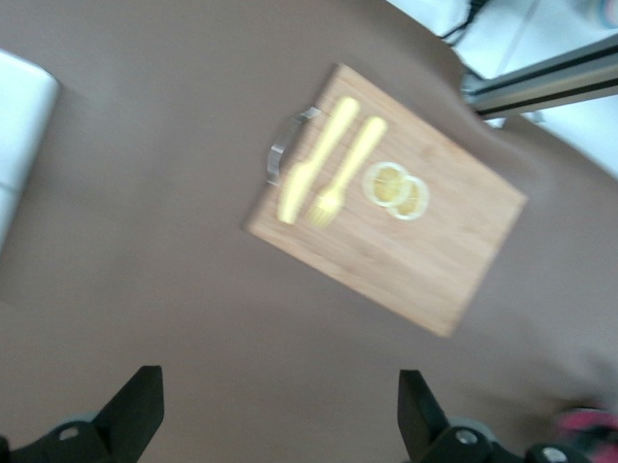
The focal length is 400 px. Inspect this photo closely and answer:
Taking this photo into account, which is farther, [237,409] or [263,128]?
[237,409]

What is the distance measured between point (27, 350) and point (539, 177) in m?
0.72

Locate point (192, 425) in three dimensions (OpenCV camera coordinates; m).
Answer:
(-0.154, 0.256, 0.517)

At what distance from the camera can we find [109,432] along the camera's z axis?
0.11 m

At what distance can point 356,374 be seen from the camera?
56.7cm

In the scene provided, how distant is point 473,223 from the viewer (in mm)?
576

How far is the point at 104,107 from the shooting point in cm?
45.0

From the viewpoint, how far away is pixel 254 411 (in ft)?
1.76

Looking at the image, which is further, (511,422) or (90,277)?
(511,422)

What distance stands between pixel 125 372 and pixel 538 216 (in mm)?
623

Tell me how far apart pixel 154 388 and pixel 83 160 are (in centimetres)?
39.2

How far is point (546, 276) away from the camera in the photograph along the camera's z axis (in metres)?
0.63

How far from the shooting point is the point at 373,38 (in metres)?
0.52

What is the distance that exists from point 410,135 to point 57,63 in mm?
425

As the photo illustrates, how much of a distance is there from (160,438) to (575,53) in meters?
0.65

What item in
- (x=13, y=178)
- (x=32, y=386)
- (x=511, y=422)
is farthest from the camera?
(x=511, y=422)

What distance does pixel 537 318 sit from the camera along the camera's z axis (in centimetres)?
63.1

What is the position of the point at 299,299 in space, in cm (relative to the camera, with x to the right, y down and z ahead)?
(-1.2, 9.1, 53.3)

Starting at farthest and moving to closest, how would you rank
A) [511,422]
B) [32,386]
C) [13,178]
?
[511,422]
[32,386]
[13,178]

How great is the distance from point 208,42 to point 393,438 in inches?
23.63

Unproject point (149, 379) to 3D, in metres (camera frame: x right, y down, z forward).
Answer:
(-0.056, 0.052, 0.138)

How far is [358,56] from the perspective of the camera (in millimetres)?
515

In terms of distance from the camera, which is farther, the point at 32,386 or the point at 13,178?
the point at 32,386
